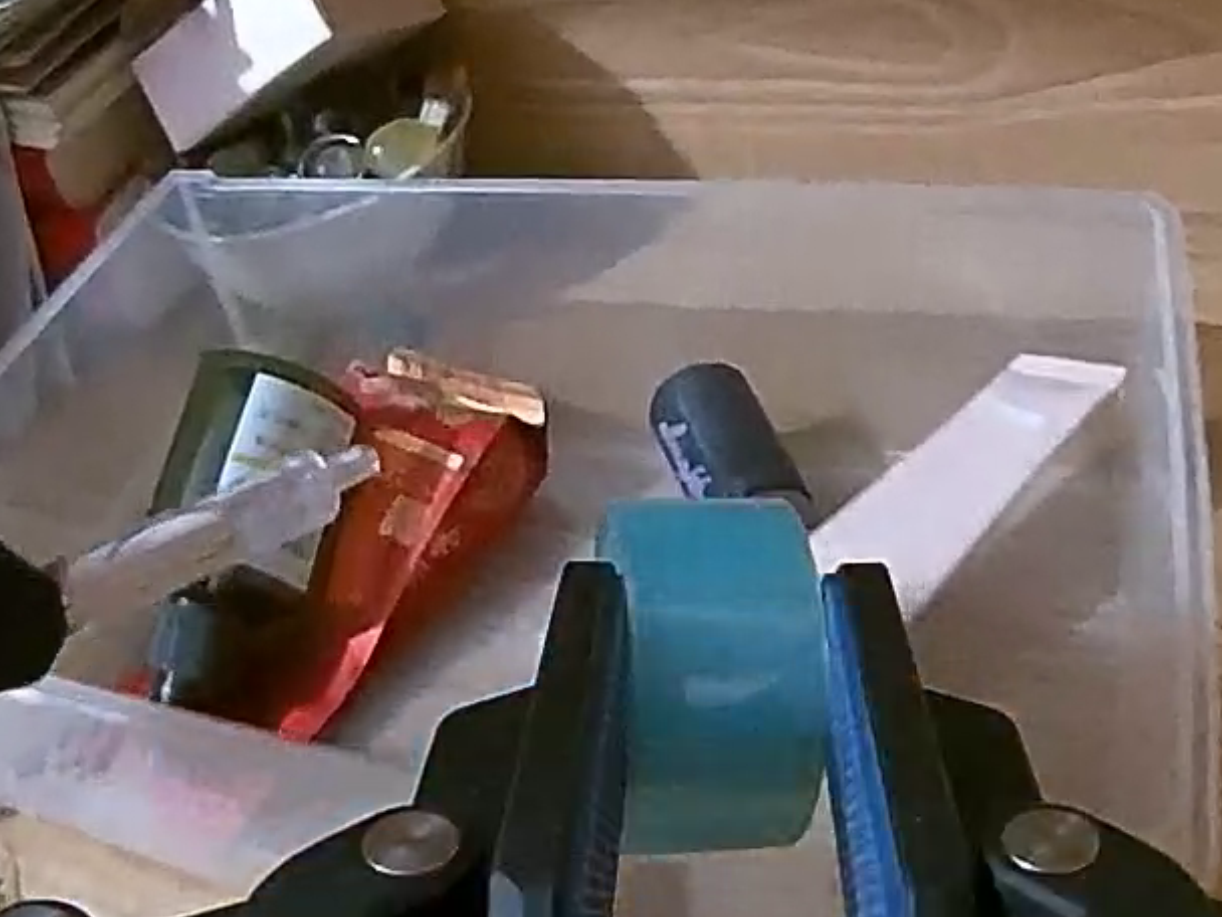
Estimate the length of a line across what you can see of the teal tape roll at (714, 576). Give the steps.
Physical size ≈ 3.6 cm
Edge pixels: (702, 501), (733, 850)
Size in pixels = √((733 − 702)² + (850 − 501)²) = 350 px
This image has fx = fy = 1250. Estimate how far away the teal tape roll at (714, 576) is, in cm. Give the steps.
Depth = focal length × physical size ÷ size in pixels = 1250 × 3.6 ÷ 350 = 12.9 cm
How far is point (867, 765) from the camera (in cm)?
9.0
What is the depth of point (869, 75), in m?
0.38
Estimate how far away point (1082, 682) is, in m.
0.24
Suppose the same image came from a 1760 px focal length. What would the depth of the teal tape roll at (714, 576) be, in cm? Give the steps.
Depth = focal length × physical size ÷ size in pixels = 1760 × 3.6 ÷ 350 = 18.1 cm
